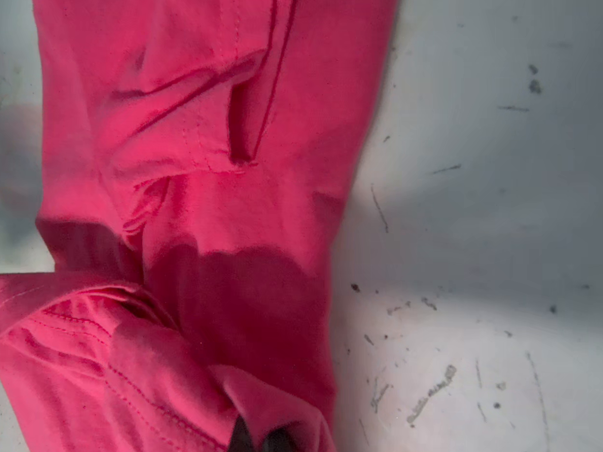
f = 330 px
how far away is point column 394, row 113 from the camera in this shot -> I'd say 13.0 cm.
Where along the depth axis is point column 104, row 358, counting from the camera? -> It's about 14.8 cm away.
I need to know which is nearer the camera, point column 451, row 223 or point column 94, row 360. -> Point column 451, row 223 is in front.
Looking at this photo, what's the depth of point column 363, row 423? -> I'd say 13.8 cm.
Please tell me the depth of point column 352, row 241 as seen from the camera. -> About 13.6 cm.
Please give distance of point column 104, row 358 from point column 352, row 241. -> The distance is about 13.1 cm.
Check whether the distance from the camera to point column 111, row 167 is below 7 cm. Return a boolean. -> False
